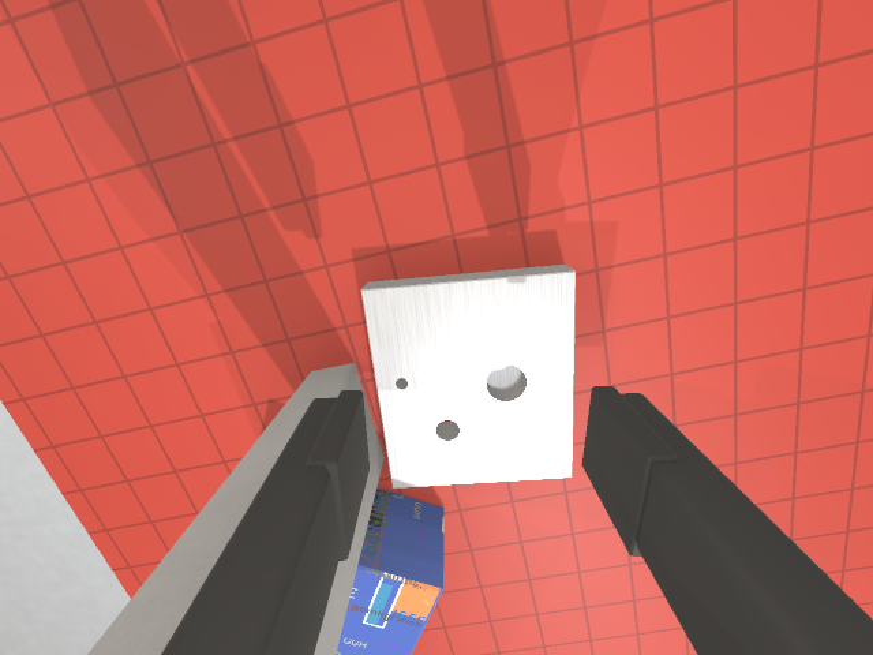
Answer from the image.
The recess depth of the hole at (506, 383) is 0.010 m.
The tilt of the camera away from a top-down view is 18°.
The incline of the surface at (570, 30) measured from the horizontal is 0°.
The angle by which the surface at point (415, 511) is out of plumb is 0°.
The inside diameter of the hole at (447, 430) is 0.010 m.
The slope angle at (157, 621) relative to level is 90°.
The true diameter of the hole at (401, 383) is 0.005 m.
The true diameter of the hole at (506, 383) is 0.016 m.
